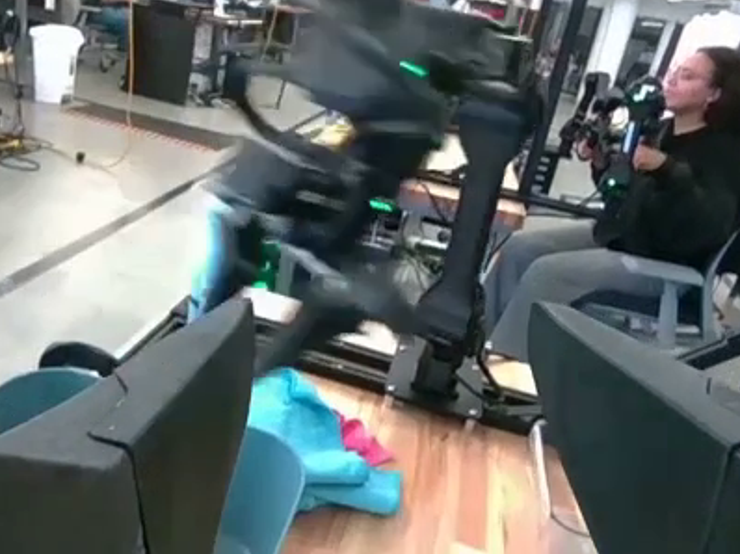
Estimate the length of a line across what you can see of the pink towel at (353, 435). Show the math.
Actual span ≈ 7.0 cm
Edges: (336, 417), (380, 463)
Span in pixels = √((380 − 336)² + (463 − 417)²) = 64 px
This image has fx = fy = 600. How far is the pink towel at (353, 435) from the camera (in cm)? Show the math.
Depth = focal length × actual span ÷ span in pixels = 600 × 7.0 ÷ 64 = 65.6 cm
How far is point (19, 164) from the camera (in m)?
3.893
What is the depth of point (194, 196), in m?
4.013
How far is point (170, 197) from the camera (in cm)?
386.1
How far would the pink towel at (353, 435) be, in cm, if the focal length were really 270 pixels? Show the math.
Depth = focal length × actual span ÷ span in pixels = 270 × 7.0 ÷ 64 = 29.5 cm
